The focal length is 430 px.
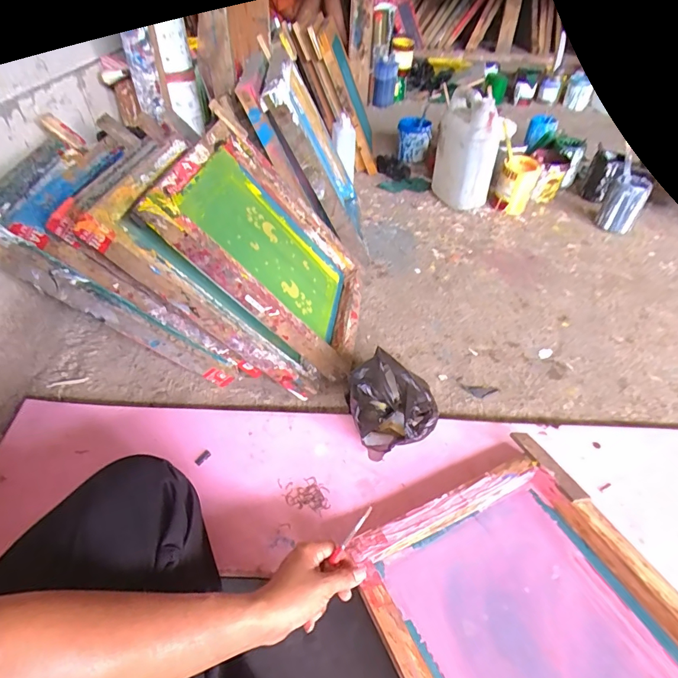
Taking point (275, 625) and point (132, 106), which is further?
point (132, 106)

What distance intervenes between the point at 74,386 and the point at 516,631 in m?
0.819

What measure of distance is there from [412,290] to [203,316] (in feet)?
1.781

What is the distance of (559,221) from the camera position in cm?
126.0

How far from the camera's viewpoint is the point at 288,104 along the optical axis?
2.628 ft

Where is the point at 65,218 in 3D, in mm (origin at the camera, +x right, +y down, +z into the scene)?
(-385, -170, 602)

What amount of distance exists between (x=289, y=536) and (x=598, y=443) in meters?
0.534

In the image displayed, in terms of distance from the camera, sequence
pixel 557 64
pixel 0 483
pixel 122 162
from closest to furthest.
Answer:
pixel 0 483 < pixel 122 162 < pixel 557 64

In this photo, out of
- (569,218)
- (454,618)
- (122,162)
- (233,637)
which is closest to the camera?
(233,637)

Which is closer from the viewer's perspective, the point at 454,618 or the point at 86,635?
the point at 86,635

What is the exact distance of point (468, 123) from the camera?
115.6cm

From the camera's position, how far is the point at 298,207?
93.3cm

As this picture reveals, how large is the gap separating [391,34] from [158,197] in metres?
1.750

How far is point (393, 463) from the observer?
2.309ft

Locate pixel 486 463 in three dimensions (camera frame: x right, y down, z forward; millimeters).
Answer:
(242, 205, 702)

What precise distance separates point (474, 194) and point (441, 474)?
0.886m

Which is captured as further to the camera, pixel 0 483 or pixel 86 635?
pixel 0 483

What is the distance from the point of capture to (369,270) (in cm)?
108.9

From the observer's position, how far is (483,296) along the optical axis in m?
1.024

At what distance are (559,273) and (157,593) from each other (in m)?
1.073

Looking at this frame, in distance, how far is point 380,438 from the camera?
2.346ft

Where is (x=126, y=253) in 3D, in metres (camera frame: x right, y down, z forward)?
(-0.303, -0.122, 0.609)

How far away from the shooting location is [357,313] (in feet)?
3.076
